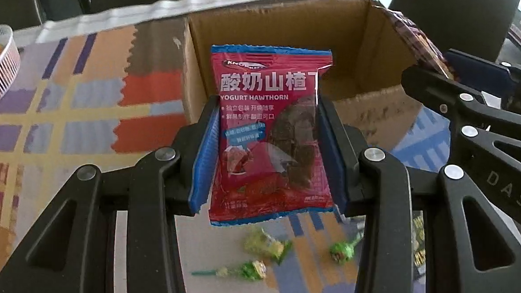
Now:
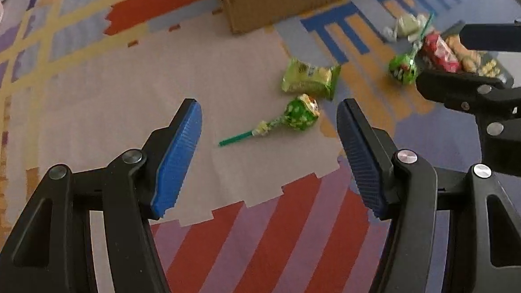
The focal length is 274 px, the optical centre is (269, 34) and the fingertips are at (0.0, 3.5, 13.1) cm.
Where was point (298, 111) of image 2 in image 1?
[250, 272]
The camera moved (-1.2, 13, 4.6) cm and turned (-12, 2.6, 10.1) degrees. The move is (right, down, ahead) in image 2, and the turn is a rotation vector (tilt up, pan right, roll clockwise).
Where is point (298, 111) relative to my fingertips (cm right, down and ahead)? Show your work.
Match in image 1: (250, 272)
Lens distortion: too large to triangulate
Depth ≈ 18.2 cm
Right of the camera ≈ 2.0 cm
Down from the camera ≈ 5.3 cm
Offset = (right, down, depth) - fingertips = (2.0, 5.3, 18.2) - (0.0, 3.5, 13.1) = (2.0, 1.8, 5.1) cm
Would closing now pinch that exact spot? no
